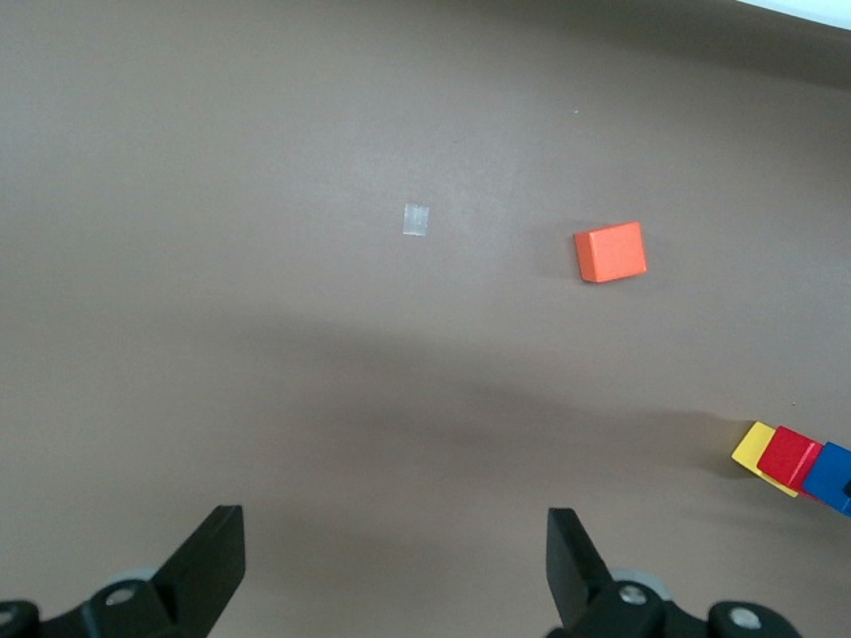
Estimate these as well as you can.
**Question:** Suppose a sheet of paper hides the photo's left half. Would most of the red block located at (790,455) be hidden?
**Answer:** no

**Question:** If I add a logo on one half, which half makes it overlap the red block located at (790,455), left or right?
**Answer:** right

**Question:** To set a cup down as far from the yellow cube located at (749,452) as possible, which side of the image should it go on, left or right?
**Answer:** left

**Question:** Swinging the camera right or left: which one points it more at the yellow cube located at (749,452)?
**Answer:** right

